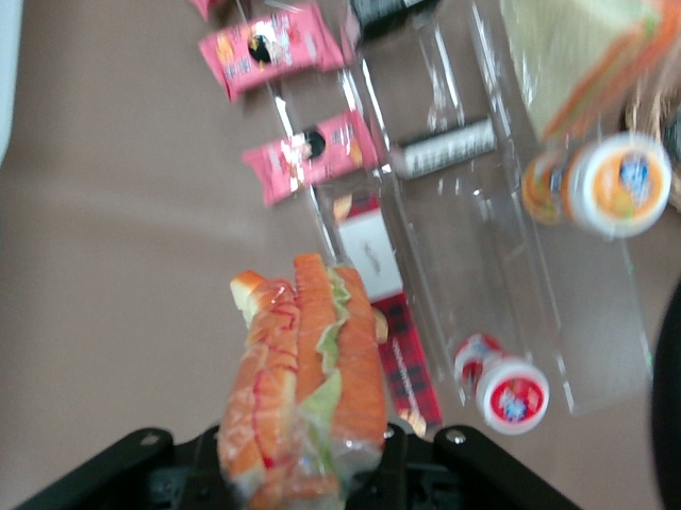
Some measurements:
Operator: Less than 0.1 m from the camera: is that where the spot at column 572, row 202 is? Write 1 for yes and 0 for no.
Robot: 0
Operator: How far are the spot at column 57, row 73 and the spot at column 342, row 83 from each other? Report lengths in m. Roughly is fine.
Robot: 0.30 m
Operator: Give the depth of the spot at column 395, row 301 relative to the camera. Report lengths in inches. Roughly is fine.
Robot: 15 in
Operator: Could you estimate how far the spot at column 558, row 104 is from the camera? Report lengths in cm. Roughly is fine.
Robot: 27 cm
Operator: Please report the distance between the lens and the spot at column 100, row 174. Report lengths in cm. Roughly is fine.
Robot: 45 cm
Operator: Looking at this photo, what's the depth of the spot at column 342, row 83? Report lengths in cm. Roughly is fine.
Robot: 44 cm
